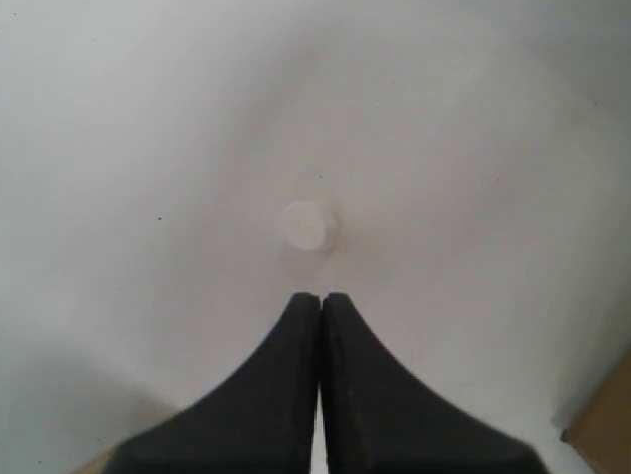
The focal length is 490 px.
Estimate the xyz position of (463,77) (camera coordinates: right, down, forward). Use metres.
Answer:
(0.064, -0.069, 0.213)

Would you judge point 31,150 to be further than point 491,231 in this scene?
Yes

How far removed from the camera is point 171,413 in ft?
0.767

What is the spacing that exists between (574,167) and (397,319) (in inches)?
3.80

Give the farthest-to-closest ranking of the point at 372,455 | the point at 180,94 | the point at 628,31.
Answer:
the point at 180,94 → the point at 628,31 → the point at 372,455

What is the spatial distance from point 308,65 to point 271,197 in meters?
0.063

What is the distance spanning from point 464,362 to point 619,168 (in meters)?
0.101

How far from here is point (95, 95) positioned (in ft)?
0.798

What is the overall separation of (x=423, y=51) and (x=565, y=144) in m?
0.072

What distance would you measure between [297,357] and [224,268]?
150mm

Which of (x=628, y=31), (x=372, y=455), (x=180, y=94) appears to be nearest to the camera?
(x=372, y=455)

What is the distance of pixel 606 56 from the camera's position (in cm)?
20.3

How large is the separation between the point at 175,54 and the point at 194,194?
6.9cm

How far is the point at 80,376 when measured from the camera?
24.2 centimetres

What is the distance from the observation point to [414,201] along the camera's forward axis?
0.216 m

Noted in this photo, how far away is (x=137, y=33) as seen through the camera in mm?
240

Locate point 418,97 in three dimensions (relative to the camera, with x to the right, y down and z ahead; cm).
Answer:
(4.5, -6.1, 21.6)

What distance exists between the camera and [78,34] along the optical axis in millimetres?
246

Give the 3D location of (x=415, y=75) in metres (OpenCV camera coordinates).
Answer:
(0.044, -0.071, 0.216)

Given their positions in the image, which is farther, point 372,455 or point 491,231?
point 491,231

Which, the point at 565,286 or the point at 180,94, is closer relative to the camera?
the point at 565,286

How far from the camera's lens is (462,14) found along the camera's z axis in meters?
0.213

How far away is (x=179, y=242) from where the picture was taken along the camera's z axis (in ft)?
0.769
